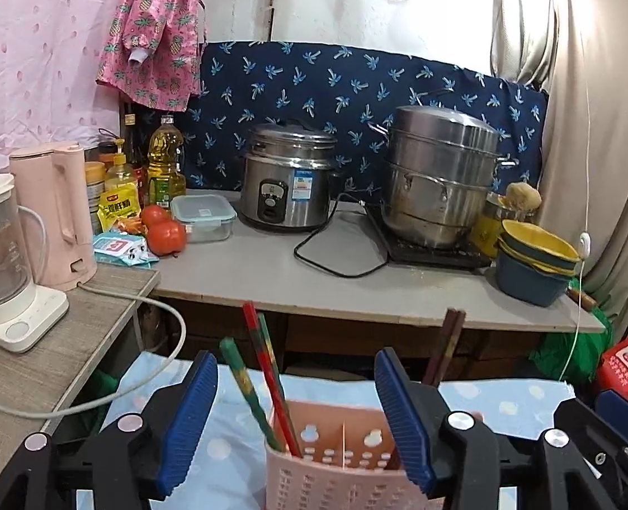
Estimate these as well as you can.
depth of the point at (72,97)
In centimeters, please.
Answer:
70.7
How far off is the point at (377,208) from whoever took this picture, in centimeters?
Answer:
102.7
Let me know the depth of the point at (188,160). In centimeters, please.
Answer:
113.3
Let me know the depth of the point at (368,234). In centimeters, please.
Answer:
97.8
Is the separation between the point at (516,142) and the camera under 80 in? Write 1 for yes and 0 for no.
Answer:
1
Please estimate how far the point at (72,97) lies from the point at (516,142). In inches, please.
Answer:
53.9
